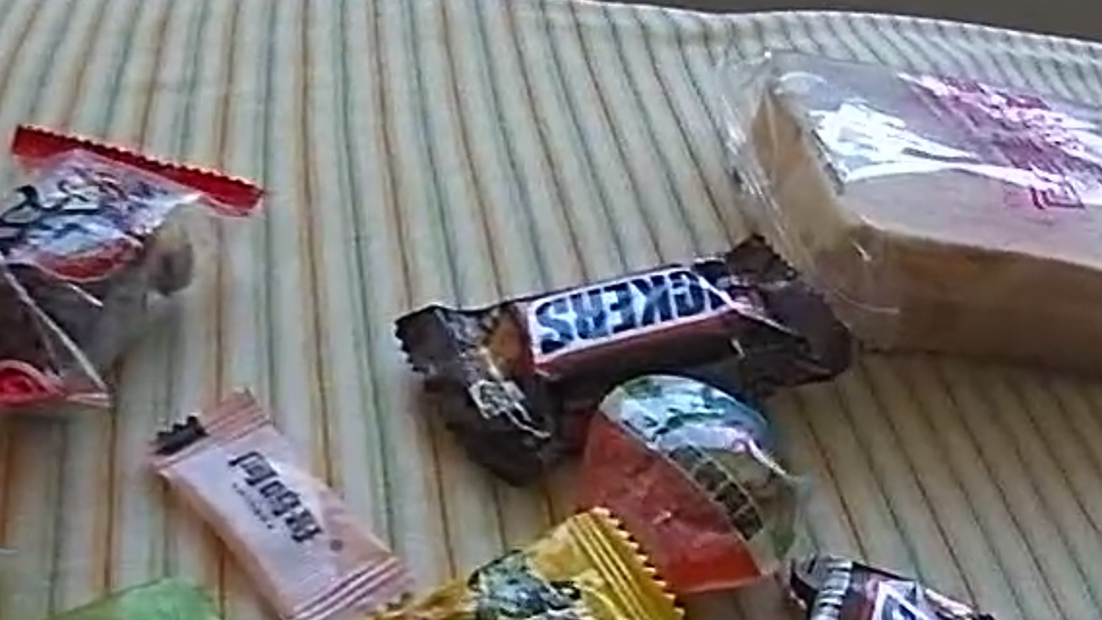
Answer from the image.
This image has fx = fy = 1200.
Trimming the image upward from its lower edge, which of the brownie packet at (64, 278) or the orange round packet at (694, 471) is the first to be trimmed off?
the orange round packet
To list the brownie packet at (64, 278) after the orange round packet at (694, 471) when naming things across the image from one edge to the other, which edge, left or right, do you begin at?
right
When shrinking the frame from the left edge only, which survives the crop longest, the orange round packet at (694, 471) or the brownie packet at (64, 278)?
the orange round packet
